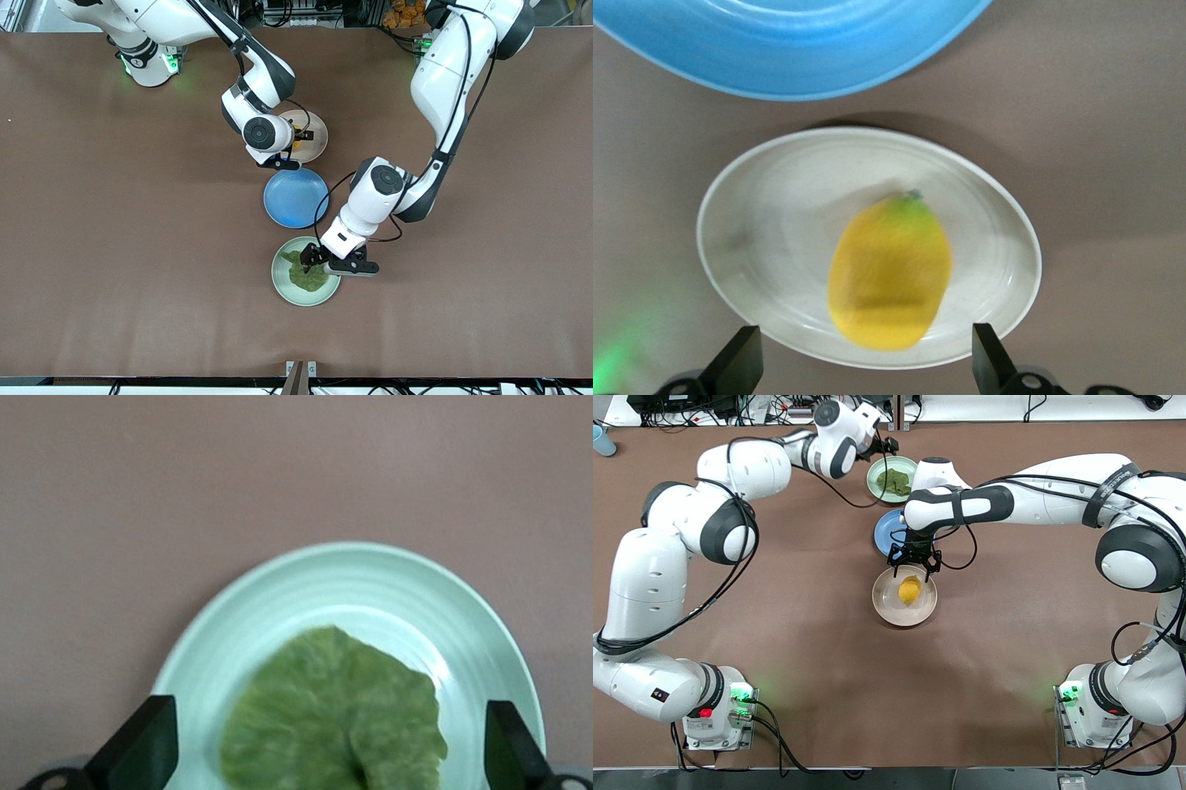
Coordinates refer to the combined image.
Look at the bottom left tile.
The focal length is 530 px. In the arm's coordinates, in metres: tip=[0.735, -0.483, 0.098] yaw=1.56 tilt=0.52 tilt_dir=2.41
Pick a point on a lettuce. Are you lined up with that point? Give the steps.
Lettuce: pixel (336, 738)
Spot straight below the gripper: (276, 713)
Offset right in the image ~ 0.028 m
Offset up in the image ~ -0.013 m
Image right, in the arm's axes = (cos(yaw), sin(yaw)) = (cos(1.56), sin(1.56)) = (0.011, 1.000)
Image up, in the arm's axes = (-sin(yaw), cos(yaw)) = (-1.000, 0.011)
Move = offset right * image right + offset up * image up = 0.028 * (0.011, 1.000) + (-0.013) * (-1.000, 0.011) = (0.013, 0.028) m
Goal = tip + move = (0.735, -0.483) + (0.013, 0.028) = (0.748, -0.455) m
Length of the move = sqrt(0.013**2 + 0.028**2) = 0.031 m
Lined up (within 0.02 m)? 0.031 >= 0.02, so no
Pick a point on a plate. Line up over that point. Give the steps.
Plate: pixel (336, 582)
Spot straight below the gripper: (276, 713)
Offset right in the image ~ 0.028 m
Offset up in the image ~ 0.063 m
Image right, in the arm's axes = (cos(yaw), sin(yaw)) = (cos(1.56), sin(1.56)) = (0.011, 1.000)
Image up, in the arm's axes = (-sin(yaw), cos(yaw)) = (-1.000, 0.011)
Move = offset right * image right + offset up * image up = 0.028 * (0.011, 1.000) + 0.063 * (-1.000, 0.011) = (-0.063, 0.029) m
Goal = tip + move = (0.735, -0.483) + (-0.063, 0.029) = (0.672, -0.454) m
Length of the move = sqrt((-0.063)**2 + 0.029**2) = 0.069 m
Lined up before moving (within 0.02 m)? 0.069 >= 0.02, so no
